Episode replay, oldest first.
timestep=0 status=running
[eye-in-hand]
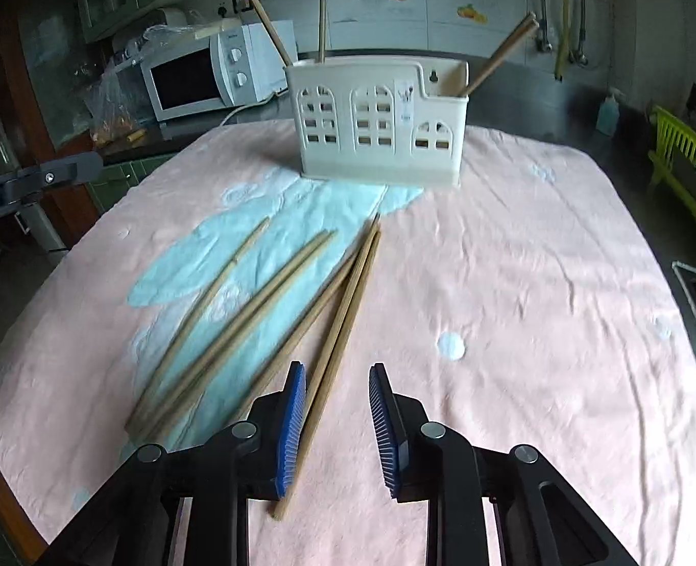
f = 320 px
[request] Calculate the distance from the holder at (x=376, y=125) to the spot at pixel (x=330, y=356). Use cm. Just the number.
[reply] 24
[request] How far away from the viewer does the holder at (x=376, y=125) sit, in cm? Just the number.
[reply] 30
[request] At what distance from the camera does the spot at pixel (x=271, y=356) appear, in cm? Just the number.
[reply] 21
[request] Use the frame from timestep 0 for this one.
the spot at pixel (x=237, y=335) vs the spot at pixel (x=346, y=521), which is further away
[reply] spot at pixel (x=237, y=335)
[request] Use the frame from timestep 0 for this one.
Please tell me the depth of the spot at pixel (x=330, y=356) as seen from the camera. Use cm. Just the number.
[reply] 20
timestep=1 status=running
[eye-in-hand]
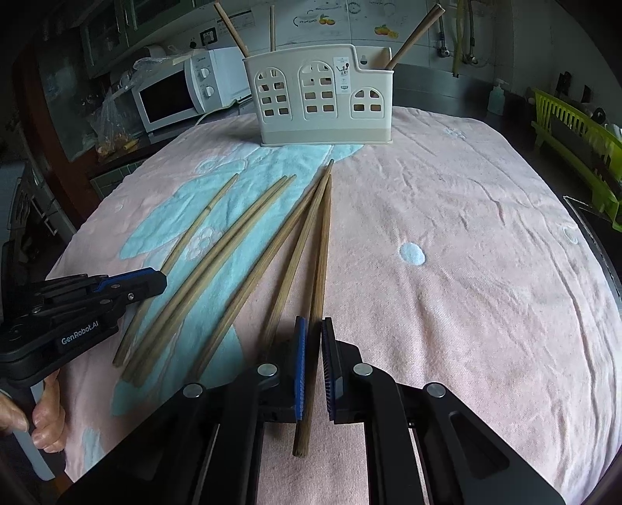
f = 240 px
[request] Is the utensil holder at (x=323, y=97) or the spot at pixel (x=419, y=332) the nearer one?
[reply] spot at pixel (x=419, y=332)
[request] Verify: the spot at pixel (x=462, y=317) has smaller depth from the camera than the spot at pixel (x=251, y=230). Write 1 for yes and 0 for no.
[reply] 1
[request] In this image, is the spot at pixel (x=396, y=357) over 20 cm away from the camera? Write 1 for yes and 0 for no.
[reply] 0
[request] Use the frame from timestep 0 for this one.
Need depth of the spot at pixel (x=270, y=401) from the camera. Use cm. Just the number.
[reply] 9
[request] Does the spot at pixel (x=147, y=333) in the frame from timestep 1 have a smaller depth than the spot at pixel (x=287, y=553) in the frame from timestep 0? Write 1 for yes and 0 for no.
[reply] 0
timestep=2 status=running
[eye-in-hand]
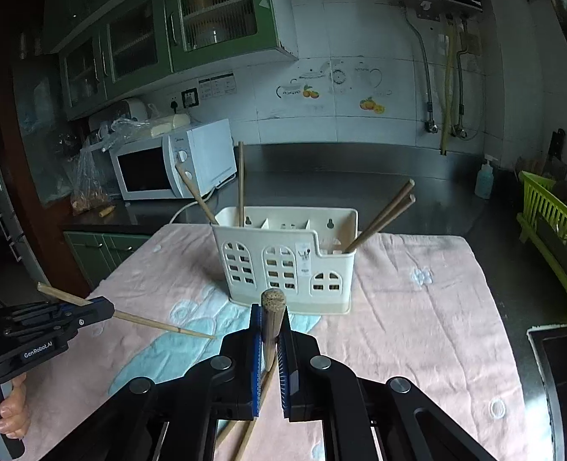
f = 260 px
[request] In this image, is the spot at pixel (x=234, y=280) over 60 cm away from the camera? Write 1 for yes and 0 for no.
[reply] 0
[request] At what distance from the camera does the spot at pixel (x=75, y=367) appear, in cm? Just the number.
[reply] 27
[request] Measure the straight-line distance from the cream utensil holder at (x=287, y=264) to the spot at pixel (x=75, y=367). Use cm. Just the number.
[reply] 39
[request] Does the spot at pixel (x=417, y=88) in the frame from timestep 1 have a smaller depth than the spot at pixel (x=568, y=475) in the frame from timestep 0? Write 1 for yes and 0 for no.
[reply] 0
